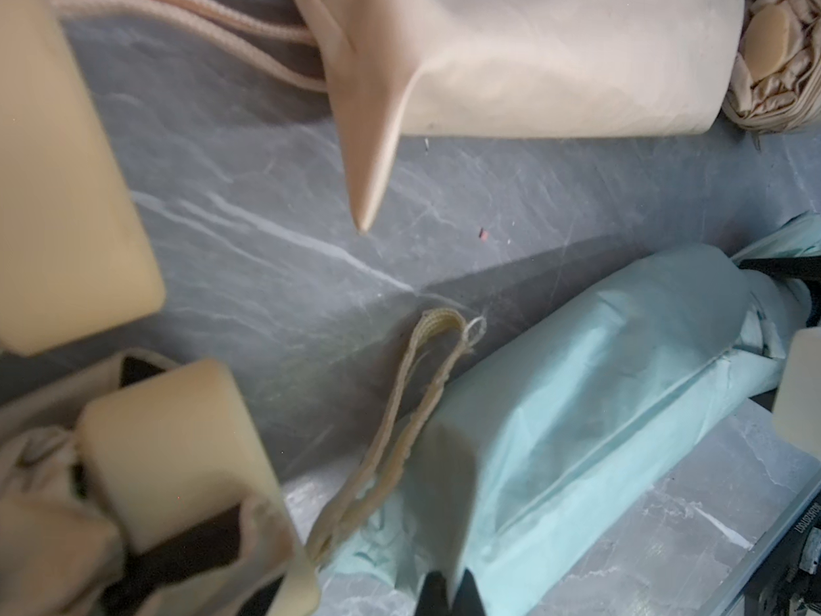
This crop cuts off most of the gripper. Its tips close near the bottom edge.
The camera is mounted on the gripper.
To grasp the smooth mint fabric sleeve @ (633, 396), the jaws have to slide right.
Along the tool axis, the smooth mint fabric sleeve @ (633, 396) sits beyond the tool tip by 2.0 in.
